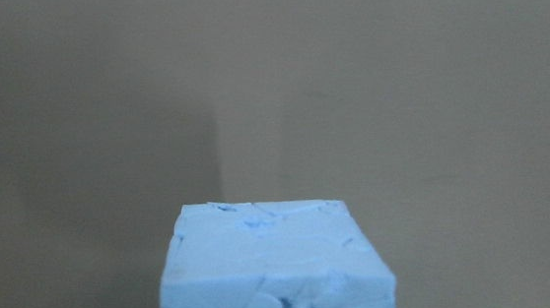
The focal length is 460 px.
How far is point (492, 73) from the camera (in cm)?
26.3
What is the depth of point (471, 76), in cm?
26.2
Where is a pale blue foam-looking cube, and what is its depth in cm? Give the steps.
Position in the image: (327, 275)
Opposite edges: (166, 264), (384, 264)
Size in the image = 384 - 166 = 218 px
Actual size ~ 7.0 cm
Depth = focal length * actual size / size in the image = 460 * 7.0 / 218 = 14.8 cm
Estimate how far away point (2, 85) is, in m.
0.23
